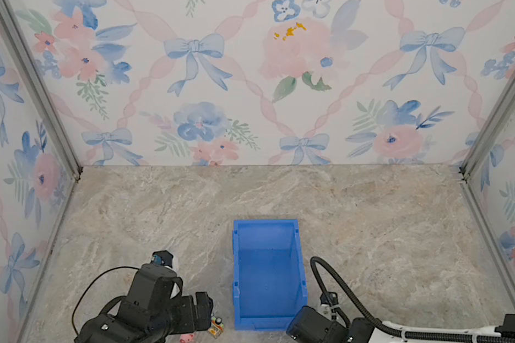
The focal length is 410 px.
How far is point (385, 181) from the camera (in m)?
1.199
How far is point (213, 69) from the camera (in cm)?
101.4
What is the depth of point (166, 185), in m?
1.188
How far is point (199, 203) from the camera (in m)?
1.142
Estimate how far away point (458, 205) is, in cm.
113.8
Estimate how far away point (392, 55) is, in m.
0.986
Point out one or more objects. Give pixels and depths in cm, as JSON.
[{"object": "blue plastic bin", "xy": [269, 283], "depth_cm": 99.6}, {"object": "small colourful cube toy", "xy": [216, 328], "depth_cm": 89.3}]
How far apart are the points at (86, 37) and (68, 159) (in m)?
0.390
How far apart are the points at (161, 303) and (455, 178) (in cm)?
98.6
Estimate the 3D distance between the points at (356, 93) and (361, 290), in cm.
49.9
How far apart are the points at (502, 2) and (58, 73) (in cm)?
103.2
